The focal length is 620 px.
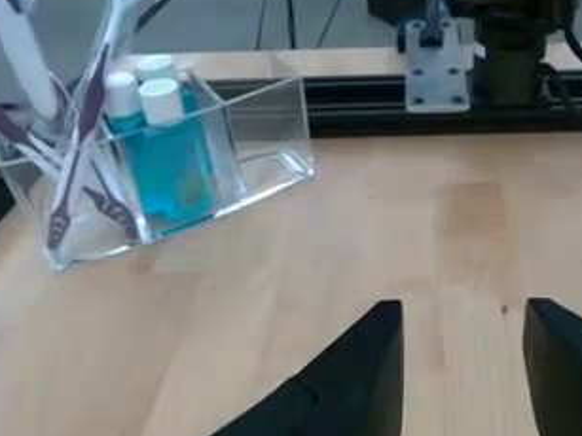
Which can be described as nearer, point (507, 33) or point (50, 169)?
point (50, 169)

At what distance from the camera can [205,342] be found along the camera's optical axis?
1.108 ft

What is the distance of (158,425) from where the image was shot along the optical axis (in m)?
0.300

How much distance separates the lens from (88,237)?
0.403m

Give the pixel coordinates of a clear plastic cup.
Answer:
[201,150]

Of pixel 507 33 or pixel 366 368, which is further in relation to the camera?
pixel 507 33

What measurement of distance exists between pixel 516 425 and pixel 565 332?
20.7 cm

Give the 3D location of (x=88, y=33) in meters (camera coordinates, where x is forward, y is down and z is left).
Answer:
(3.229, -0.910, 0.975)

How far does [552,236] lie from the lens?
0.358 meters

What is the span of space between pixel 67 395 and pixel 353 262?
0.536ft

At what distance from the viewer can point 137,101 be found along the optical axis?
0.382 meters

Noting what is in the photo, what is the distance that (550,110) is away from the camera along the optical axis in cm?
44.6

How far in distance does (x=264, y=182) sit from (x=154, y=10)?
3.170 m

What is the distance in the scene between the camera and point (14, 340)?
36.1 centimetres

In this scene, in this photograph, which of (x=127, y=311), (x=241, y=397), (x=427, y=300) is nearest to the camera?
(x=241, y=397)

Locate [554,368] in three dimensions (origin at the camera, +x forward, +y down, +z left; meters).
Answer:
(0.084, 0.022, -0.038)

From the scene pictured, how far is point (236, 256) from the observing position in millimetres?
391

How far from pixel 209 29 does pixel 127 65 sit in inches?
110.06
